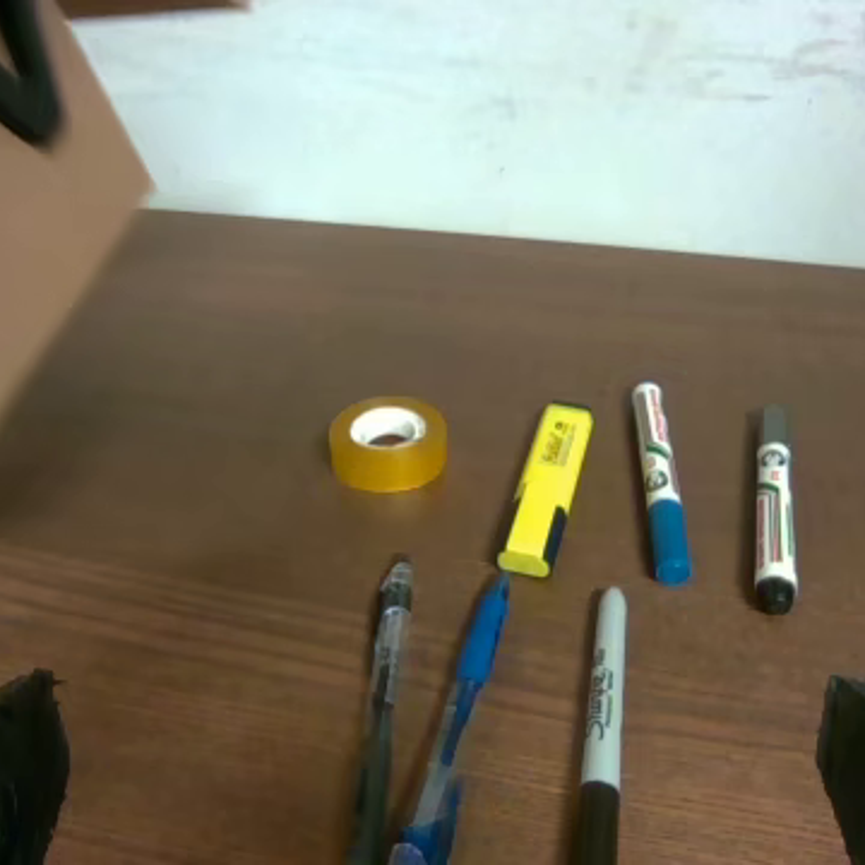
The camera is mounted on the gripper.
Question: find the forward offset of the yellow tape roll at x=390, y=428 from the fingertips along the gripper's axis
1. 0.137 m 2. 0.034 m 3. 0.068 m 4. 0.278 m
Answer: 4

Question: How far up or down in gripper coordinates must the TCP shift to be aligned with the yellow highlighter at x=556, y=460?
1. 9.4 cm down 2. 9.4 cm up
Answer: 1

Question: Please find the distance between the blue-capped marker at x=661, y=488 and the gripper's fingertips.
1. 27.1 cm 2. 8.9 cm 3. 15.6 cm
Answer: 1

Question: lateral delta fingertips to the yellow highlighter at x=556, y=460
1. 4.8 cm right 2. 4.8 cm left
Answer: 1

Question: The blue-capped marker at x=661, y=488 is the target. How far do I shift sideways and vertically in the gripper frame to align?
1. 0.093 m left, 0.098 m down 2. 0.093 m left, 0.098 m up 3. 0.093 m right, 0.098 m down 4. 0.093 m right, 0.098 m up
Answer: 3

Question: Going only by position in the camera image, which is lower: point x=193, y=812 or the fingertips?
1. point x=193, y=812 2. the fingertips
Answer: 1

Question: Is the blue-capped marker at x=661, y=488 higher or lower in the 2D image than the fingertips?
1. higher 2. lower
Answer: 1

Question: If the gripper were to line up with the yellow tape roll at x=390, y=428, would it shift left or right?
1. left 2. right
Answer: 1

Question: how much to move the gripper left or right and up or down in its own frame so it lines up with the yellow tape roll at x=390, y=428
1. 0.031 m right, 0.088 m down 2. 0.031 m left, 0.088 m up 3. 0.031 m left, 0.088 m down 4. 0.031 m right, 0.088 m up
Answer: 3

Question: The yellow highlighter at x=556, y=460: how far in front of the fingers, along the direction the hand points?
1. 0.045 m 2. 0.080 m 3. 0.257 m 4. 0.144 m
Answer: 3

